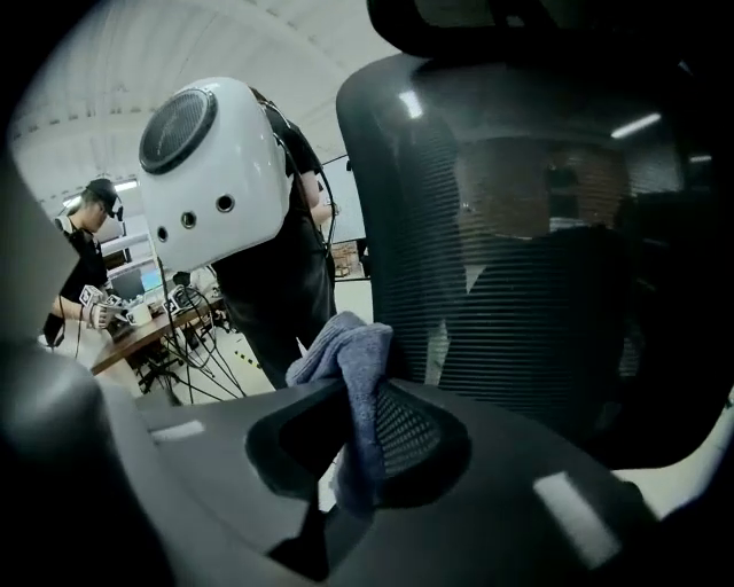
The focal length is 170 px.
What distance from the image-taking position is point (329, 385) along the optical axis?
90 mm

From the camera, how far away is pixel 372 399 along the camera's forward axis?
0.09 meters

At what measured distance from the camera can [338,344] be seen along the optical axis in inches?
3.83

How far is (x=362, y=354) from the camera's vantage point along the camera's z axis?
0.10m

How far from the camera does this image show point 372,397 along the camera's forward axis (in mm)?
94

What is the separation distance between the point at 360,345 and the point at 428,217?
107 mm

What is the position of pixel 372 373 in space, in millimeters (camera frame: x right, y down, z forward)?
(3, 51, 95)

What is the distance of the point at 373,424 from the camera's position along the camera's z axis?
0.09 metres

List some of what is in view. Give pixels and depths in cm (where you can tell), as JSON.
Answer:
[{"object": "bunched blue-grey cloth", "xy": [345, 345], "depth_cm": 9.7}, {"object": "mesh backrest", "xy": [516, 276]}]

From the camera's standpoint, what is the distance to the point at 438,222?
0.13 meters

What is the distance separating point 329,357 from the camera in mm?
98

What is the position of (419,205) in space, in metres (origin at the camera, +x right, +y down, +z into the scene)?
(0.042, -0.064, 0.127)
